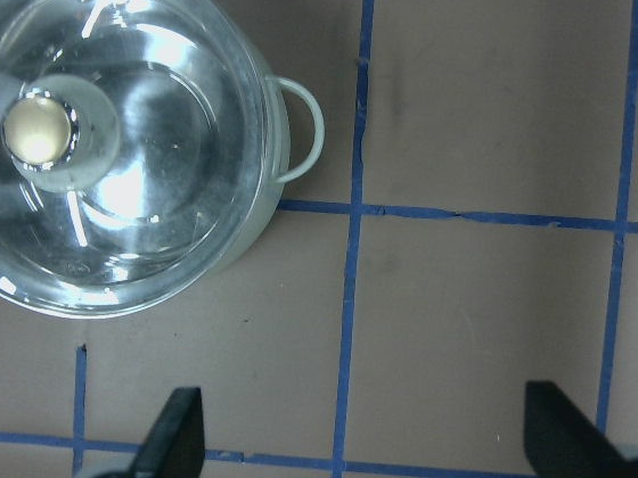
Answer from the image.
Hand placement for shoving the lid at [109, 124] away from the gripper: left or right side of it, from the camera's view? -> right
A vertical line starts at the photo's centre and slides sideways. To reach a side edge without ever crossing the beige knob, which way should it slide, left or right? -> right
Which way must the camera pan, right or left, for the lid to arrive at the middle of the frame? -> left
